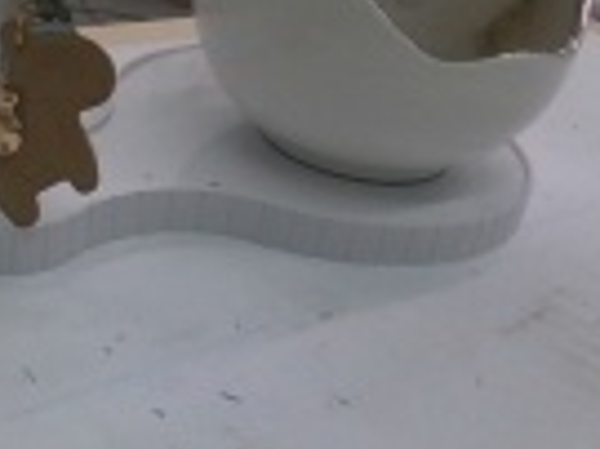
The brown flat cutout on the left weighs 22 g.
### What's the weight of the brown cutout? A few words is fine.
22 g

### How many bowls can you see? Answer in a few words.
Just one bowl.

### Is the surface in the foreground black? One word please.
No

### Depth reading at the white bowl near column 380, row 55? In millimeters, please. No need to be exact.
approximately 303 millimetres

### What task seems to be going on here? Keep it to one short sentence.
It's unclear, but it may be placing or picking up something around the bowl.

